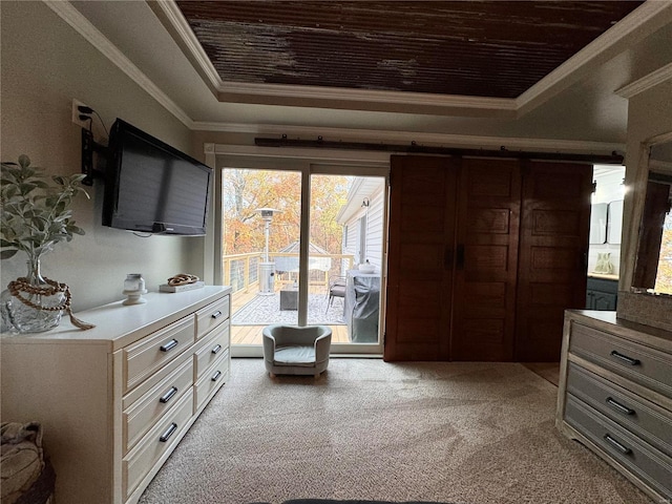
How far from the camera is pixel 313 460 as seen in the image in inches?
67.0

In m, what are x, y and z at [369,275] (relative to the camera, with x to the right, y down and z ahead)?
(0.39, 0.28, 3.47)

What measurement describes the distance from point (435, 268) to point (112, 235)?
2.79 m

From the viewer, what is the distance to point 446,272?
10.3ft

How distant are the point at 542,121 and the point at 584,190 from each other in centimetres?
107

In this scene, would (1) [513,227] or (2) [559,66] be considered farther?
(1) [513,227]

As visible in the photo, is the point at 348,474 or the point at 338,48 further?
the point at 338,48

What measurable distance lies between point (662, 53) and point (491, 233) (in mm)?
1756

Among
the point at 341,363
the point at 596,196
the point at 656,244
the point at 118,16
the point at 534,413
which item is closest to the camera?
the point at 118,16

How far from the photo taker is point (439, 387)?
2580mm

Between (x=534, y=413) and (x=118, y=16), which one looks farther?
(x=534, y=413)

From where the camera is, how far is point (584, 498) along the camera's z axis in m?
1.49

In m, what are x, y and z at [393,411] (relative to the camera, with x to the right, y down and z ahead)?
(0.43, 1.20, 2.22)

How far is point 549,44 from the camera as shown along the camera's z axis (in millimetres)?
1885

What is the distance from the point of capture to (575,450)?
5.98 feet

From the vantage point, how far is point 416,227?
3100 mm

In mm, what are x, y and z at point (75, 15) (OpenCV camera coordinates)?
(-1351, -1226, 1529)

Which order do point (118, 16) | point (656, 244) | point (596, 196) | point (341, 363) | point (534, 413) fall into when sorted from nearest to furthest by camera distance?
1. point (118, 16)
2. point (656, 244)
3. point (534, 413)
4. point (341, 363)
5. point (596, 196)

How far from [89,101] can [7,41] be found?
0.44 metres

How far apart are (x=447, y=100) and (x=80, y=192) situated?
9.08ft

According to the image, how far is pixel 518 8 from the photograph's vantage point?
1622 millimetres

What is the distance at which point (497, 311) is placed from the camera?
10.5ft

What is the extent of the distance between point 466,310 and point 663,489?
1.83 meters
